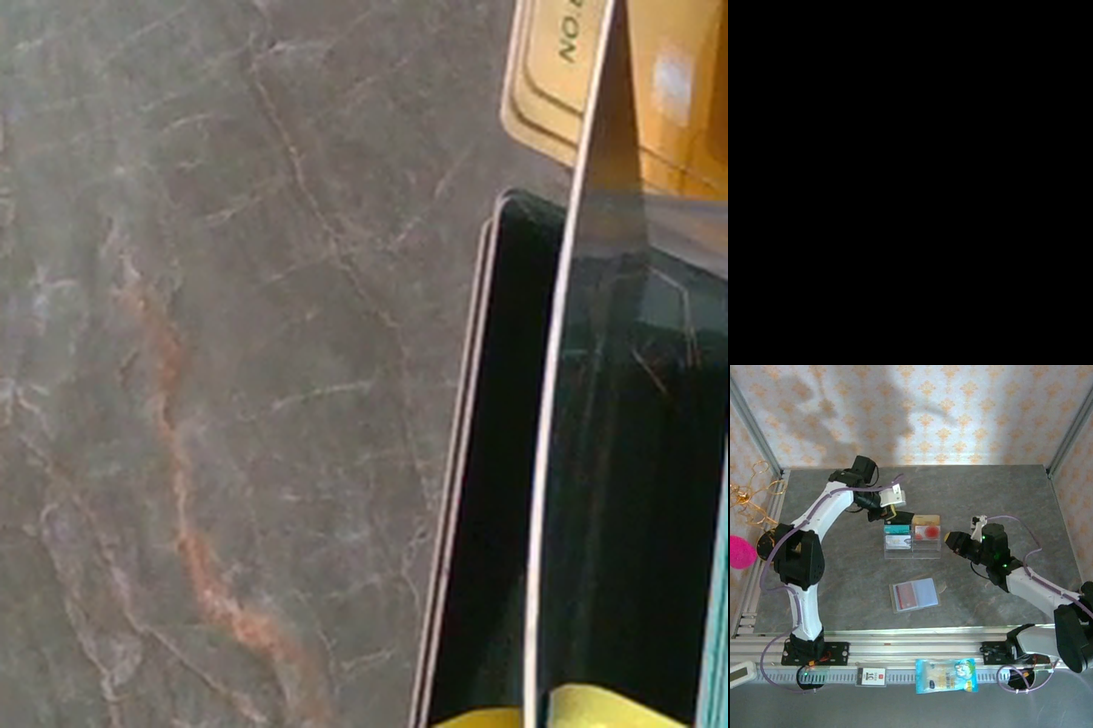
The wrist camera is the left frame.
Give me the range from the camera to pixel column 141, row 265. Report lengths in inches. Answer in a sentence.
From the viewpoint of this photo, pixel column 141, row 265 is 10.3 in away.
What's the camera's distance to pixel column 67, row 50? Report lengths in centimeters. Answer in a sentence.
The camera sees pixel column 67, row 50 at a depth of 27.4 cm.
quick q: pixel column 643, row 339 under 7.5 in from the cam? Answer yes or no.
Yes.
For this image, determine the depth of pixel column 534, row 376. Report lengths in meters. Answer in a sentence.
The z-distance from the camera to pixel column 534, row 376 is 0.124 m.
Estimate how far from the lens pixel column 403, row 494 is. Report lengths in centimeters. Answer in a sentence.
Measured from the camera, pixel column 403, row 494 is 23.9 cm away.
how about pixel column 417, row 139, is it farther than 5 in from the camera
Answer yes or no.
Yes.
